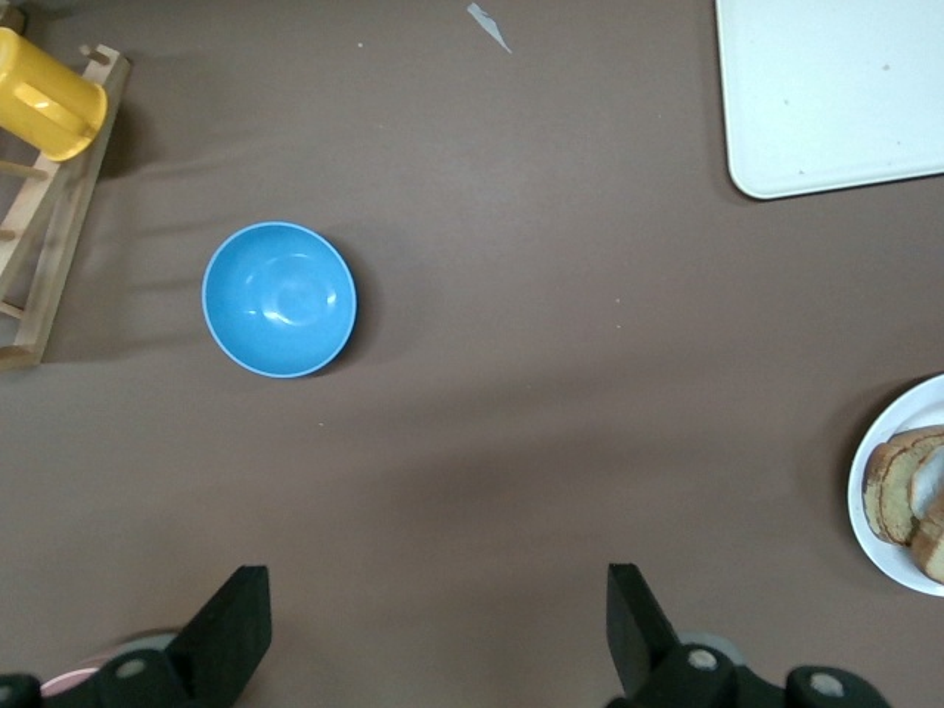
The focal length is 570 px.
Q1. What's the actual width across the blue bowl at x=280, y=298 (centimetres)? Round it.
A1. 13 centimetres

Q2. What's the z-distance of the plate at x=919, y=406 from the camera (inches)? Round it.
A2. 21 inches

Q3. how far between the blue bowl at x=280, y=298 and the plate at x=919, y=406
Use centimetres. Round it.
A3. 61 centimetres

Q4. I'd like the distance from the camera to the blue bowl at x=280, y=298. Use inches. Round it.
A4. 21 inches

